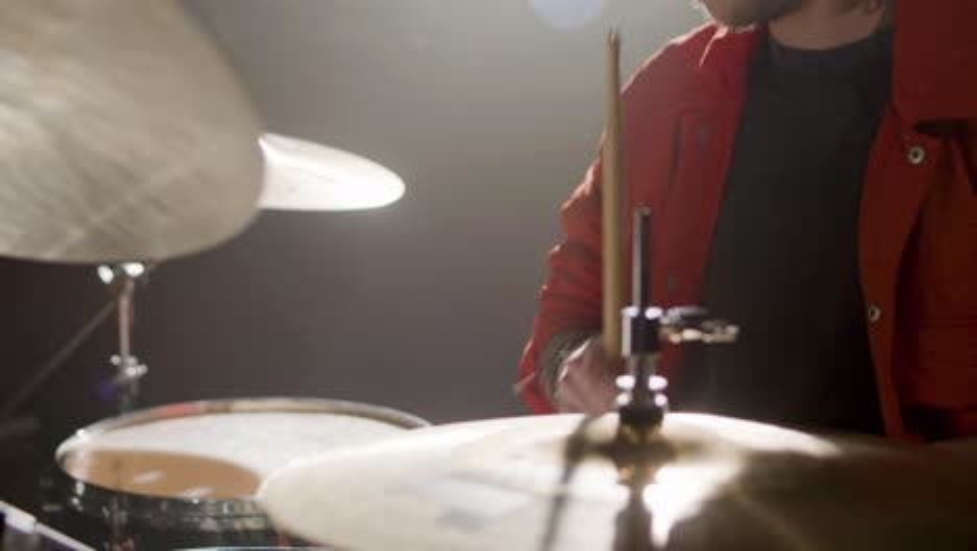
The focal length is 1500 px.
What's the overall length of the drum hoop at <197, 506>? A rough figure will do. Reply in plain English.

Best guess, 0.4 meters.

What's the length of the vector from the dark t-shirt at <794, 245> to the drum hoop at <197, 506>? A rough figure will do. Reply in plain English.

About 0.7 meters, straight-line.

